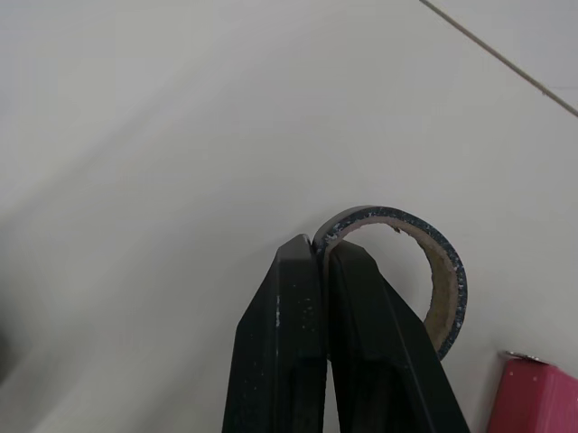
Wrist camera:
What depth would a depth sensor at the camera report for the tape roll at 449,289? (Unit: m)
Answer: 0.088 metres.
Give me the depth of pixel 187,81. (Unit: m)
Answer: 0.127 metres.
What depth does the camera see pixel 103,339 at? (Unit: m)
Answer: 0.099 metres.
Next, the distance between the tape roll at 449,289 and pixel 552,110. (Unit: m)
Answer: 0.121 metres.
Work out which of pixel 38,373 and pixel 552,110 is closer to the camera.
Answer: Pixel 38,373.
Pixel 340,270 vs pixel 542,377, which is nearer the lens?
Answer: Pixel 340,270.
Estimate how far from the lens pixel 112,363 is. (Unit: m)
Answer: 0.097 metres.
